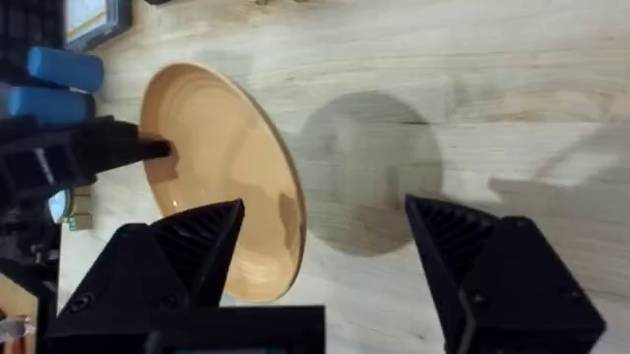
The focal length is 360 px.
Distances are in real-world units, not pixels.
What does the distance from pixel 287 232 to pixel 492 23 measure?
26.4 centimetres

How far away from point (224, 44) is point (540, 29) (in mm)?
397

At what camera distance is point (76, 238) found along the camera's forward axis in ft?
2.543

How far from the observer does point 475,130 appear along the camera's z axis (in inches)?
13.01

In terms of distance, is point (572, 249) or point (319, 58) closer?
point (572, 249)

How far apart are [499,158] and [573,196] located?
0.204 ft

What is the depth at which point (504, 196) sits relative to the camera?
0.316 metres

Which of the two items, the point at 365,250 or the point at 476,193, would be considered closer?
the point at 476,193

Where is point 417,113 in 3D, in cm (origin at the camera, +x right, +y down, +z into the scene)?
(9.9, -5.9, 36.1)

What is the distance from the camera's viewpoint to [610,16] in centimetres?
27.8

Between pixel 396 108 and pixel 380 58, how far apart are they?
5.9 cm

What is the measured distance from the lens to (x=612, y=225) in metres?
0.274

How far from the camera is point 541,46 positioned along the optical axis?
0.995 feet

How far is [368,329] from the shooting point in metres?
0.386

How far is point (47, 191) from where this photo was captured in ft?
0.842

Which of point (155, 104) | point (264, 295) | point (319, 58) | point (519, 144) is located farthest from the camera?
point (319, 58)

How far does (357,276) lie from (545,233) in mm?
186

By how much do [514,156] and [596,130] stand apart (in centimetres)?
6.0

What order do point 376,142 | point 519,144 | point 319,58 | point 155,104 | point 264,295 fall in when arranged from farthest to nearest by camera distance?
point 319,58 > point 376,142 > point 519,144 > point 155,104 > point 264,295

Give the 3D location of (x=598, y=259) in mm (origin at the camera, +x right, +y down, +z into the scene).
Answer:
(216, 68, 279)

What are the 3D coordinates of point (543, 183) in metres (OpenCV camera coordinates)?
(0.187, 0.010, 0.300)

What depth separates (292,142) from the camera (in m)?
0.450

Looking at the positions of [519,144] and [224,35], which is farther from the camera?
[224,35]
